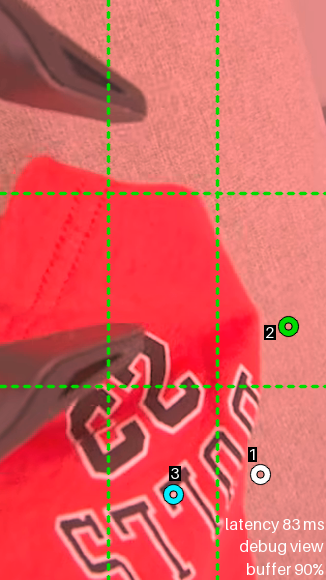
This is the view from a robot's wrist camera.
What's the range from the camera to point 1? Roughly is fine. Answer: 27 cm
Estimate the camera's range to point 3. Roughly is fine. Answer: 13 cm
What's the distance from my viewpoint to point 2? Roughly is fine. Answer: 29 cm
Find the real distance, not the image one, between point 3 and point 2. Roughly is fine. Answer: 17 cm
